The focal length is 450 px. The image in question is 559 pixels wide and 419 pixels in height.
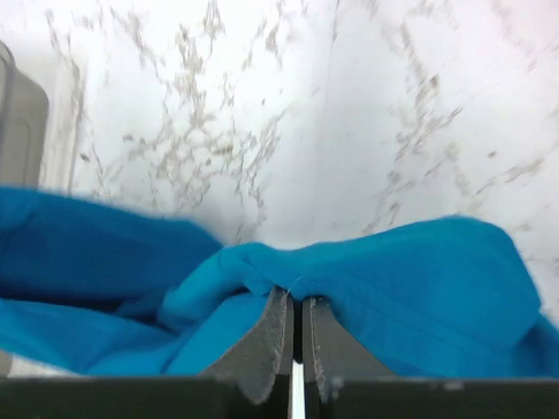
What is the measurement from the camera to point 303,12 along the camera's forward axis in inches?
20.26

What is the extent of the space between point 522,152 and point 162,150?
0.390 m

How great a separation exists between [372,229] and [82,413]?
17.19 inches

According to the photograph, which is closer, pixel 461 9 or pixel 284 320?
pixel 284 320

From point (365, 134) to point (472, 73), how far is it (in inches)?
4.82

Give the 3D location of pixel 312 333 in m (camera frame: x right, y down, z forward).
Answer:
(0.007, 0.028, 0.099)

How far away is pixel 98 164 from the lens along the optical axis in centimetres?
56.4

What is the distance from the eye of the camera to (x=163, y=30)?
56.6 cm

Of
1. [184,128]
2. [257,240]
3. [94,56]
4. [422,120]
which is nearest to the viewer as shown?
[422,120]

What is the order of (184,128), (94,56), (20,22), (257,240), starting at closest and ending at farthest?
(257,240), (184,128), (94,56), (20,22)

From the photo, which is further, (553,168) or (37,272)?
(553,168)

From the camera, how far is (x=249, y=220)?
1.626 ft

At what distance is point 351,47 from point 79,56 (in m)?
0.350

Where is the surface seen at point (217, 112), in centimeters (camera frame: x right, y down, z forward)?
(-7.0, -11.1, 52.7)

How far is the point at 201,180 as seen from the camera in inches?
20.47

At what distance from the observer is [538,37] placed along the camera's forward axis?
0.436 meters

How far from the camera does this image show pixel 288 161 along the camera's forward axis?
493mm

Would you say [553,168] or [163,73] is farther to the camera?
[163,73]

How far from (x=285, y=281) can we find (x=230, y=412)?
104mm

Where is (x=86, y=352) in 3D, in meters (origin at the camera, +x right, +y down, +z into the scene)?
(-0.124, 0.093, 0.292)

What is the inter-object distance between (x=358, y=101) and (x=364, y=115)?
1.7 centimetres

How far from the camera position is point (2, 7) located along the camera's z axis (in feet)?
2.127

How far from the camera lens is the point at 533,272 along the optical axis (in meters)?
0.405
